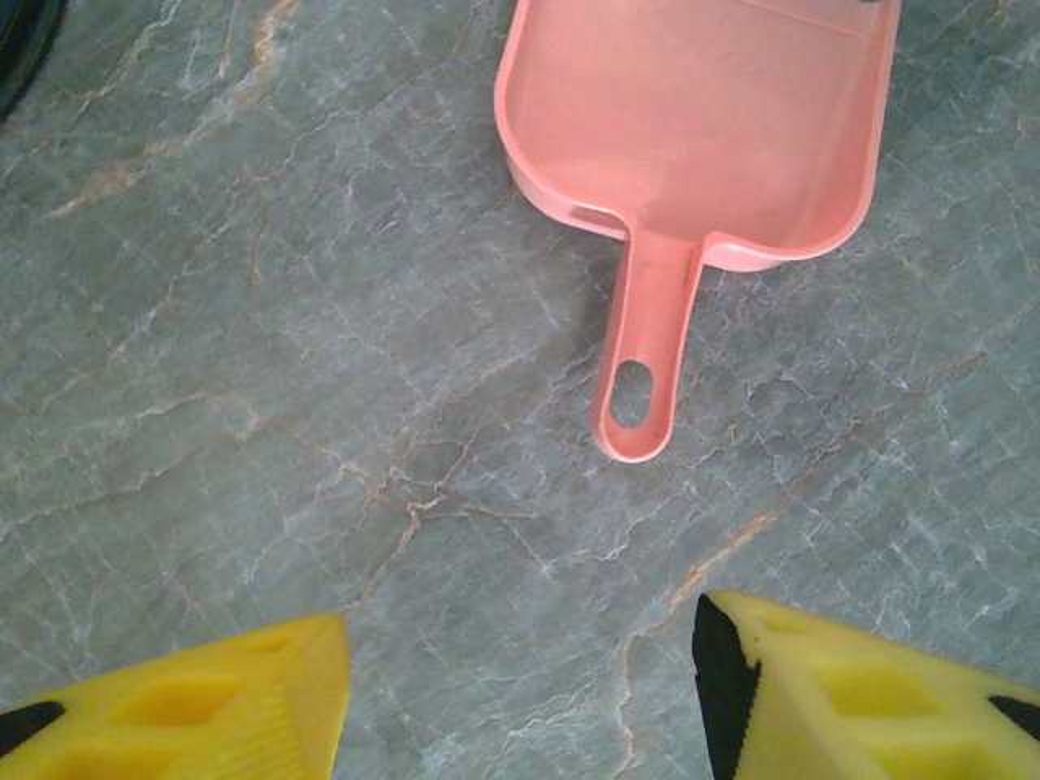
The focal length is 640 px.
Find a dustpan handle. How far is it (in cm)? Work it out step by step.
Location: (658, 275)
Endpoints: (606, 341), (681, 354)
Span in the image = √((681 − 606)² + (354 − 341)²) = 76 px
Actual span ≈ 2.5 cm
Depth = focal length × actual span ÷ span in the image = 640 × 2.5 ÷ 76 = 21.1 cm
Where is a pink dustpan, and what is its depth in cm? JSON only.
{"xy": [699, 130], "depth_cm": 24.7}
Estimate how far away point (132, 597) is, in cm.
22.5
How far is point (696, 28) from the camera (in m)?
0.249
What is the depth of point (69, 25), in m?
0.230
